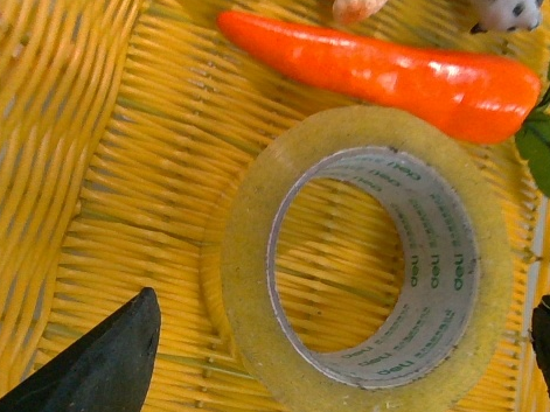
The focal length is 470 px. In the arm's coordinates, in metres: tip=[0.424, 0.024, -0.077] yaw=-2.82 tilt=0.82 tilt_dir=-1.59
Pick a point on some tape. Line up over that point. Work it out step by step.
Tape: pixel (239, 273)
Where the gripper would land: (278, 311)
Offset right in the picture ≈ -0.012 m
Offset up in the picture ≈ 0.010 m
Picture right, in the arm's axes = (cos(yaw), sin(yaw)) = (cos(-2.82), sin(-2.82)) = (-0.949, -0.316)
Picture up, in the arm's axes = (-sin(yaw), cos(yaw)) = (0.316, -0.949)
Move = offset right × picture right + offset up × picture up = -0.012 × (-0.949, -0.316) + 0.010 × (0.316, -0.949) = (0.015, -0.006) m
Target = tip + move = (0.424, 0.024) + (0.015, -0.006) = (0.439, 0.018) m
Distance to move = √(0.015² + (-0.006)²) = 0.016 m
Lined up before moving (within 0.02 m)? 0.016 < 0.02, so yes
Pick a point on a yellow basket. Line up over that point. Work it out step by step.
Yellow basket: pixel (42, 158)
Where the gripper would land: (278, 311)
Offset right in the picture ≈ -0.073 m
Offset up in the picture ≈ 0.047 m
Picture right, in the arm's axes = (cos(yaw), sin(yaw)) = (cos(-2.82), sin(-2.82)) = (-0.949, -0.316)
Picture up, in the arm's axes = (-sin(yaw), cos(yaw)) = (0.316, -0.949)
Move = offset right × picture right + offset up × picture up = -0.073 × (-0.949, -0.316) + 0.047 × (0.316, -0.949) = (0.084, -0.022) m
Target = tip + move = (0.424, 0.024) + (0.084, -0.022) = (0.508, 0.002) m
Distance to move = √(0.084² + (-0.022)²) = 0.087 m
Lined up before moving (within 0.02 m)? 0.087 ≥ 0.02, so no
